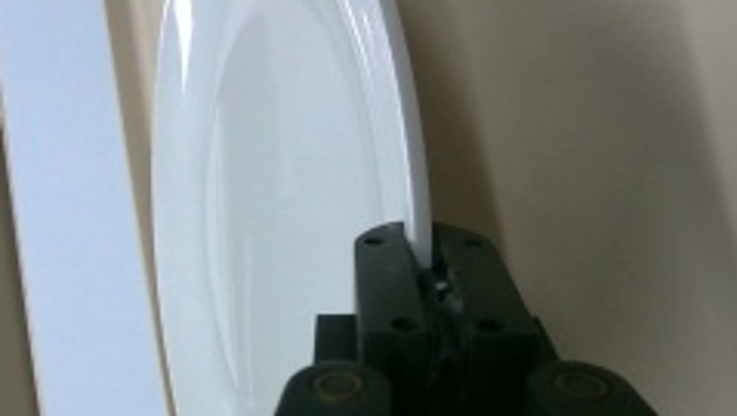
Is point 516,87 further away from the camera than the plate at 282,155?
No
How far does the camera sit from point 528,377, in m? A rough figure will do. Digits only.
0.07
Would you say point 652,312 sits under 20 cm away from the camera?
Yes
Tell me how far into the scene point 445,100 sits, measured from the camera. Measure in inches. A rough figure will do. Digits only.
7
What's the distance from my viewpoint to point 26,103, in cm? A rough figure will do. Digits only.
44
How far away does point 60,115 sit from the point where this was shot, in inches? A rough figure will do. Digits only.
15
